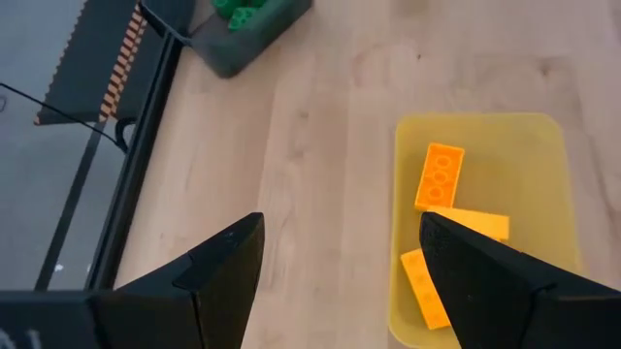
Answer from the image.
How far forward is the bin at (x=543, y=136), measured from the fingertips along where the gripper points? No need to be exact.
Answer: Approximately 15 centimetres
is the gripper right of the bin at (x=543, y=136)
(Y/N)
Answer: N
